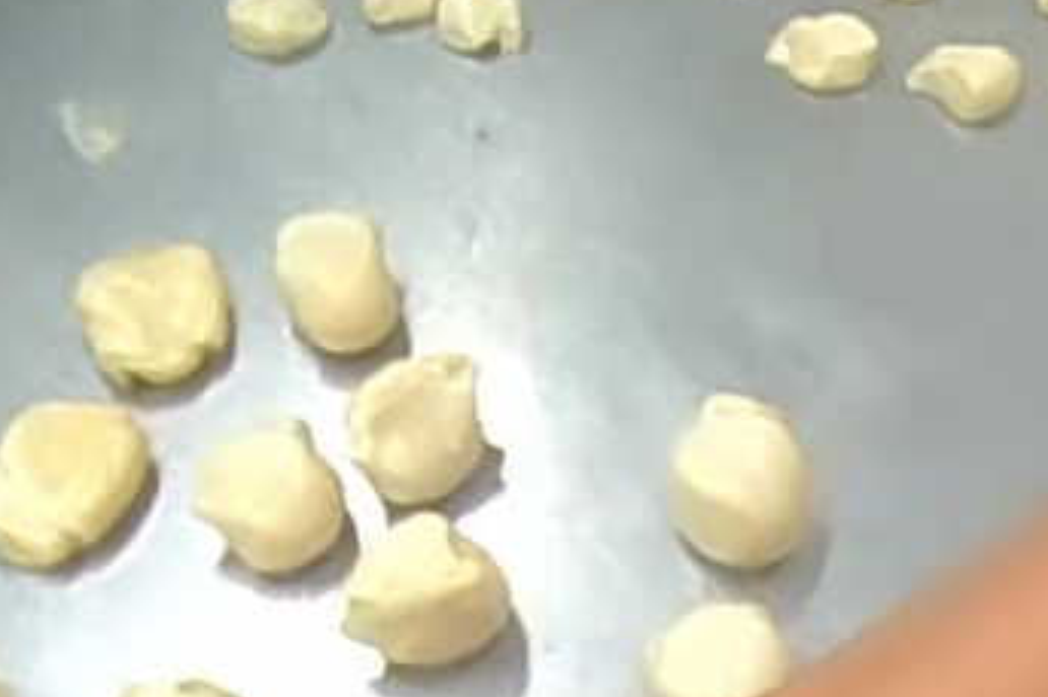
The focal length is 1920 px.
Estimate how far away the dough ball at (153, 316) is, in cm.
52.4
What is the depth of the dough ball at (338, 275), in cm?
51.7
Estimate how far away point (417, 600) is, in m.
0.438
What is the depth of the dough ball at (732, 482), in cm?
46.0
